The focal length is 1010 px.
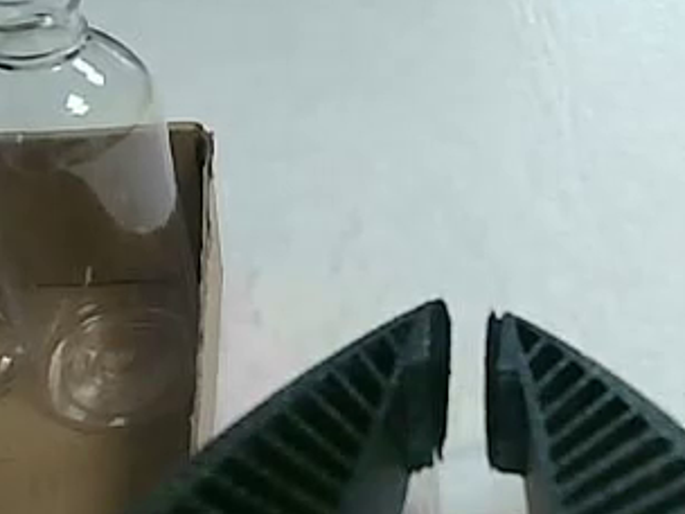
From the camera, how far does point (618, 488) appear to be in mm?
97

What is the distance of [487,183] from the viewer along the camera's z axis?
1.086 feet

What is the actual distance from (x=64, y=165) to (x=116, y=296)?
52 millimetres

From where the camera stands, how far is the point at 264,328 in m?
0.288

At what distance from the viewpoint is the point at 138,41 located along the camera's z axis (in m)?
0.396

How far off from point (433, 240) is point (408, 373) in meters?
0.189

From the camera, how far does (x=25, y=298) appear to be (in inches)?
9.99

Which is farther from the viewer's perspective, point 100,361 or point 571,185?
point 571,185

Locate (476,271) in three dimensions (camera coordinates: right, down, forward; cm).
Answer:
(4.0, 0.5, 30.2)

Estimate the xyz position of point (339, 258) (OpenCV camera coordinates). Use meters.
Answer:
(-0.001, 0.000, 0.308)

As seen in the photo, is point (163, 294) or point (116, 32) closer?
point (163, 294)

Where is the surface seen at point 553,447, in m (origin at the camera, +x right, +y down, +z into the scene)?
(0.022, 0.020, 0.106)

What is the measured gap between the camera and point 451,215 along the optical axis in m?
0.320

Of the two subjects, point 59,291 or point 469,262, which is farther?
point 469,262

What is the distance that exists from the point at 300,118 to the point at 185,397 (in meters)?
0.124

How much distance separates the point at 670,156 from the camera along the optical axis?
339 mm

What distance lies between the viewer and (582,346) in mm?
279

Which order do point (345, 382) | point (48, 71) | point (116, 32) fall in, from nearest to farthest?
point (345, 382) < point (48, 71) < point (116, 32)

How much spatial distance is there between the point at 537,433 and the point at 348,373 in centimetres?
2.6

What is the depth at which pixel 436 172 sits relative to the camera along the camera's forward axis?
0.336 metres

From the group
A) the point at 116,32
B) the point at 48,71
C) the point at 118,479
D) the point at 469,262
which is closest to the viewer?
the point at 48,71

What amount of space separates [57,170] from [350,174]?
132mm

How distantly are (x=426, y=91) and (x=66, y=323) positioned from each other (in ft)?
0.525
